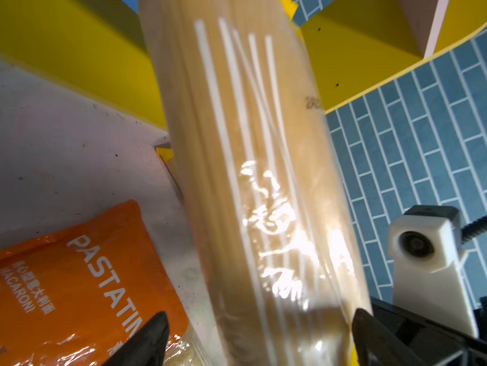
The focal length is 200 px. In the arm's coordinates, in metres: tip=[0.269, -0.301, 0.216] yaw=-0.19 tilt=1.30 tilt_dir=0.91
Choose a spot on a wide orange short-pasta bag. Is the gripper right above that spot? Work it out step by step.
Wide orange short-pasta bag: at (70, 290)
Where the gripper would land: (256, 319)
Offset right in the picture ~ -0.019 m
Offset up in the picture ~ 0.026 m
Picture right, in the arm's axes = (cos(yaw), sin(yaw)) = (cos(-0.19), sin(-0.19)) = (0.982, -0.189)
Picture up, in the arm's axes = (-sin(yaw), cos(yaw)) = (0.189, 0.982)
Move = offset right * picture right + offset up * picture up = -0.019 * (0.982, -0.189) + 0.026 * (0.189, 0.982) = (-0.014, 0.029) m
Target = tip + move = (0.269, -0.301) + (-0.014, 0.029) = (0.255, -0.272) m
Length of the move = sqrt((-0.014)**2 + 0.029**2) = 0.032 m
Lined up (within 0.02 m)? 0.032 >= 0.02, so no
